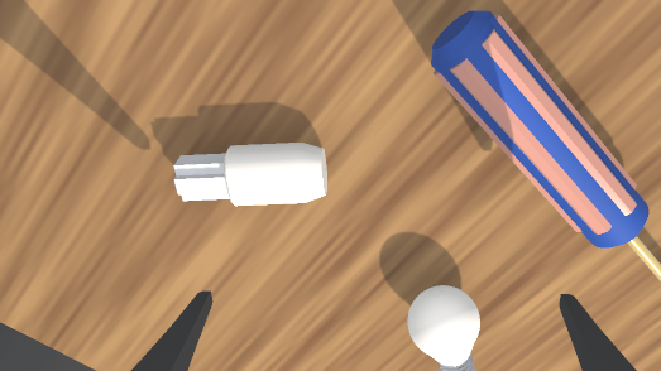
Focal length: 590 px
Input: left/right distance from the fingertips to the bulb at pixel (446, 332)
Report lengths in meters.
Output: Maybe 0.019 m to the right.
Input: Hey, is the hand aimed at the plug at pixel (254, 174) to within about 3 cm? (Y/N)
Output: N
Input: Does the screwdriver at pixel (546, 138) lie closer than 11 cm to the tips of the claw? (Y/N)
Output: Y
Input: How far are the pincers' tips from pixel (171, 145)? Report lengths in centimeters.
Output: About 7.8 cm.
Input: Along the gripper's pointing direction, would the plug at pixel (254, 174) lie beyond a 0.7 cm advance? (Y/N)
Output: Y
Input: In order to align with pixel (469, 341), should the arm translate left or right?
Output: Hmm, right.
